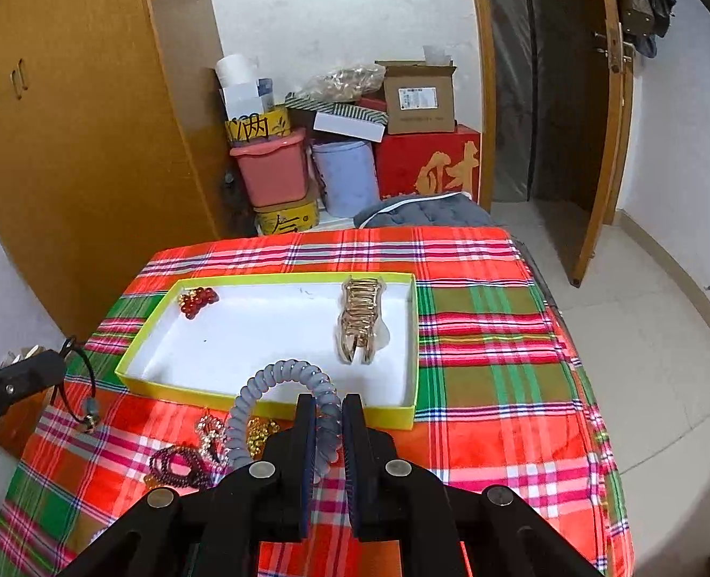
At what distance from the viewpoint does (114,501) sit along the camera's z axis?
0.584 ft

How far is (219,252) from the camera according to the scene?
467mm

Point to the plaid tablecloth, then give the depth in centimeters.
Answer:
[489, 391], 24.6 centimeters

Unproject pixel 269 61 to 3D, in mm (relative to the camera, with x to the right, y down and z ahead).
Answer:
(-281, -828, 951)

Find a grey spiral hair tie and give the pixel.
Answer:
[284, 391]

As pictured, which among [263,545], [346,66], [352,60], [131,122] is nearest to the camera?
[263,545]

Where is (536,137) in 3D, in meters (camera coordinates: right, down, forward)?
(0.983, -0.830, 1.448)

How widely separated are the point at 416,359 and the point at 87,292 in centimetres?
107.0

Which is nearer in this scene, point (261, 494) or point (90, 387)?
point (261, 494)

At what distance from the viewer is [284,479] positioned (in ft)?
0.234

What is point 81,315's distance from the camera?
859 millimetres

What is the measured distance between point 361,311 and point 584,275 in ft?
4.282

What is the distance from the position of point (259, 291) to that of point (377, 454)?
30.1cm

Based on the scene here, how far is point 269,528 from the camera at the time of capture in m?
0.058

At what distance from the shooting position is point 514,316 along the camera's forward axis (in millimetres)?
310

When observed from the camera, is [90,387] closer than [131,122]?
Yes

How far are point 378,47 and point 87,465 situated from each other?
1340 mm

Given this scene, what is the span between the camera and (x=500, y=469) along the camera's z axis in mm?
194

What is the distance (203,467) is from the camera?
8.20 inches
